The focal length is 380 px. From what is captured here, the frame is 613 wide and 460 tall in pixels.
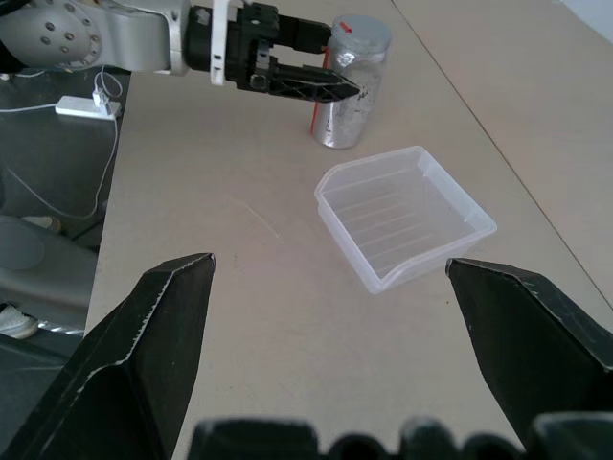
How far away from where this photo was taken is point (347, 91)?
32.5 centimetres

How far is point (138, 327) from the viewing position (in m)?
0.063

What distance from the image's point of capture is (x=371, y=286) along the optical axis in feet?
0.948

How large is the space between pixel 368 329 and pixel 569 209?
27.3 centimetres

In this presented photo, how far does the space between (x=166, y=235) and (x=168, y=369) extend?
9.53 inches

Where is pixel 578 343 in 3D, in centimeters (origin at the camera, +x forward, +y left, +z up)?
(6.1, -4.5, -1.8)

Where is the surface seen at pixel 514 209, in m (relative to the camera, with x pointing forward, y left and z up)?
(0.376, -0.211, 0.022)

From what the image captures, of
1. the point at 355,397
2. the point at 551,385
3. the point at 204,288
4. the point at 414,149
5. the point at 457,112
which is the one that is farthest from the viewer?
the point at 457,112

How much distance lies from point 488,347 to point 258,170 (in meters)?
0.294

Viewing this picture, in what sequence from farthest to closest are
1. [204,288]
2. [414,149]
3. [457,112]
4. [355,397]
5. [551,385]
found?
[457,112]
[414,149]
[355,397]
[204,288]
[551,385]

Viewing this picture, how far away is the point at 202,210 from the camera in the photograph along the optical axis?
316 mm

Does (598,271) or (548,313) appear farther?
(598,271)

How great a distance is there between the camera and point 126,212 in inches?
11.94

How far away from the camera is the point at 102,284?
26.5 cm

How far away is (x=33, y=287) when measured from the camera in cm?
42.4

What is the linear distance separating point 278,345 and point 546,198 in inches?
12.77

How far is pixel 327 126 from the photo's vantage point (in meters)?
0.366

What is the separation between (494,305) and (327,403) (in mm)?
183

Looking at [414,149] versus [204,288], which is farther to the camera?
[414,149]

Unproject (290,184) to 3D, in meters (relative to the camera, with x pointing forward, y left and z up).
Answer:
(0.349, 0.012, 0.043)

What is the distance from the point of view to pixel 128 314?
0.214 feet

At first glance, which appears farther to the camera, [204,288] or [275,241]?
[275,241]

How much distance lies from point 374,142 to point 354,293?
0.615 feet
